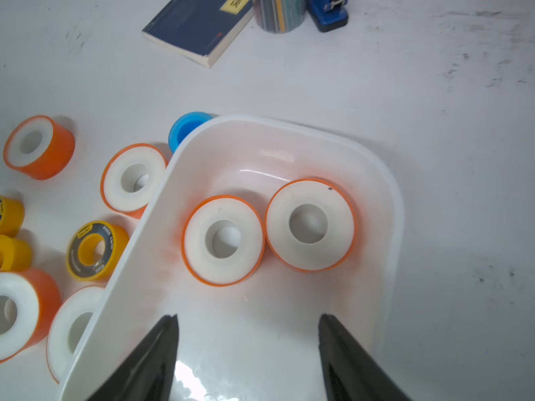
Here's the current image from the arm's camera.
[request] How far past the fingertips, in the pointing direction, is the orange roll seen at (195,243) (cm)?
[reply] 9.2 cm
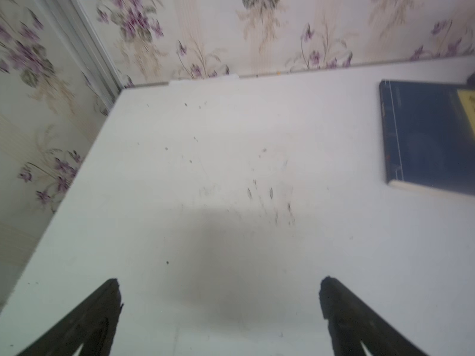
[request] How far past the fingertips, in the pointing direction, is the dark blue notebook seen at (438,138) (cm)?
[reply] 16.4 cm
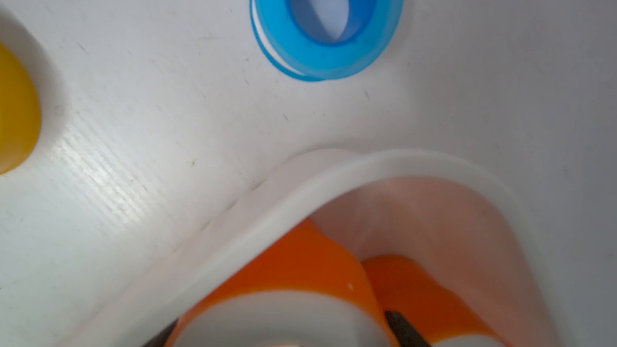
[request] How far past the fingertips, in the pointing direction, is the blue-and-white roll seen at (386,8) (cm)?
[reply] 4.9 cm
